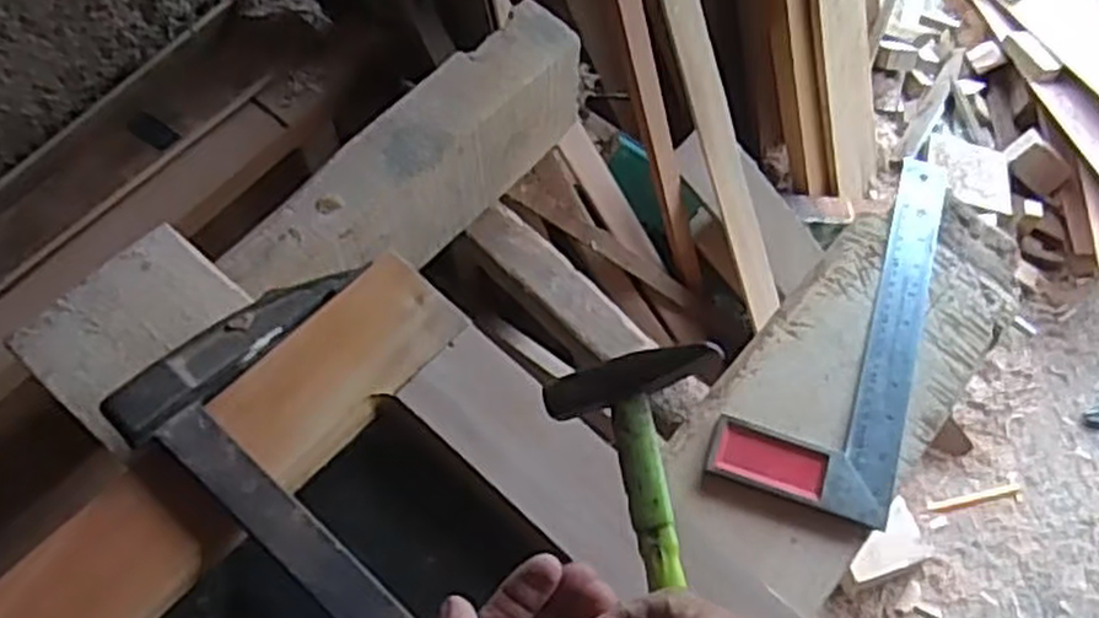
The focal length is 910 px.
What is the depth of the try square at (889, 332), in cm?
66.4
